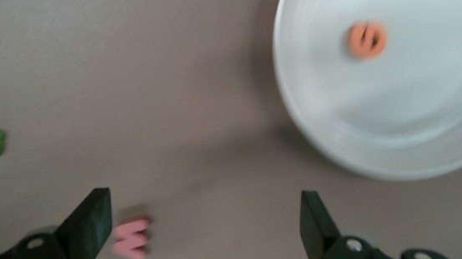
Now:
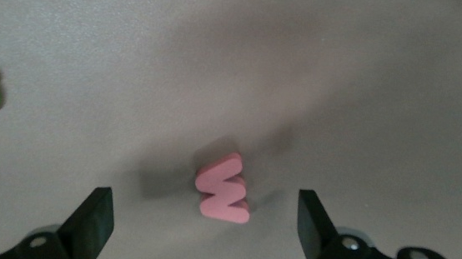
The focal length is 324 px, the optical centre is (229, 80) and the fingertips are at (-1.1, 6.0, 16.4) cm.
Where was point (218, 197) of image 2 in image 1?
[125, 243]
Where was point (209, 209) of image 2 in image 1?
[117, 249]
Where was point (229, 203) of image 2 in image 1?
[131, 248]
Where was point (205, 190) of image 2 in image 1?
[117, 237]
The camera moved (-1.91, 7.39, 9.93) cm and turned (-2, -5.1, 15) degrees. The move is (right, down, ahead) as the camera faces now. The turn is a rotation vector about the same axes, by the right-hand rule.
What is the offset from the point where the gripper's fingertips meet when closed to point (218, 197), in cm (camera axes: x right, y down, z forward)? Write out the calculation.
Match in image 1: (125, 243)
Lens distortion: small
Without the rotation = (125, 243) rotated by (2, 5.1, -15) degrees = (199, 243)
Disparity in y = 243 − 197 = 46 px
Pixels from centre = 243 − 80 = 163 px
Depth = (focal length × move down − pixels from centre × move ahead) ÷ disparity = (324 × 7.39 − 163 × 9.93) ÷ 46 = (2394.36 − 1618.59) ÷ 46 = 775.77 ÷ 46 = 16.9 cm
Right of the camera = (x − centre x) × depth ÷ focal length = (218 − 229) × 16.9 ÷ 324 = -0.6 cm
Down from the camera = (y − centre y) × depth ÷ focal length = (197 − 80) × 16.9 ÷ 324 = 6.1 cm
Offset = (right, down, depth) − fingertips = (-0.6, 6.1, 16.9) − (-1.1, 6.0, 16.4) = (0.5, 0.1, 0.5) cm
Would the fingertips close on that exact spot? yes
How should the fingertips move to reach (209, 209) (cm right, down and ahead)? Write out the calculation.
Match in image 1: (117, 249)
Lens distortion: small
Without the rotation = (117, 249) rotated by (2, 5.1, -15) degrees = (194, 250)
Disparity in y = 250 − 209 = 41 px
Pixels from centre = 250 − 80 = 170 px
Depth = (focal length × move down − pixels from centre × move ahead) ÷ disparity = (324 × 7.39 − 170 × 9.93) ÷ 41 = (2394.36 − 1688.1) ÷ 41 = 706.26 ÷ 41 = 17.2 cm
Right of the camera = (x − centre x) × depth ÷ focal length = (209 − 229) × 17.2 ÷ 324 = -1.1 cm
Down from the camera = (y − centre y) × depth ÷ focal length = (209 − 80) × 17.2 ÷ 324 = 6.8 cm
Offset = (right, down, depth) − fingertips = (-1.1, 6.8, 17.2) − (-1.1, 6.0, 16.4) = (0.0, 0.8, 0.8) cm
Would the fingertips close on that exact spot? maybe
